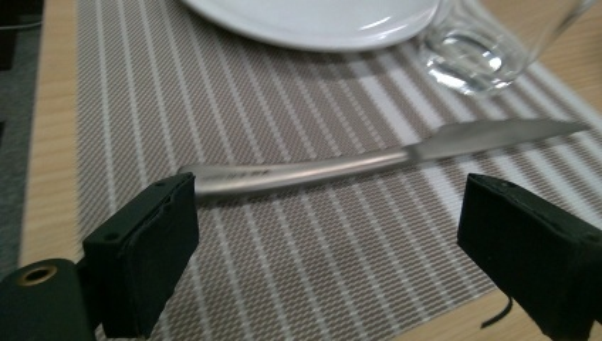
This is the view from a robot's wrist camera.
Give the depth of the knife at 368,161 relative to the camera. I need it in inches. 5.9 inches
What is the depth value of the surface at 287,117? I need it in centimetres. 16.4 centimetres
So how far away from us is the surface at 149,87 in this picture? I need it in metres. 0.163 metres
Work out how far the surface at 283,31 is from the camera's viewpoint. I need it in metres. 0.175 metres
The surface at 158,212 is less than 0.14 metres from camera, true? yes
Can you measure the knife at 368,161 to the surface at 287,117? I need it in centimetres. 4.9 centimetres
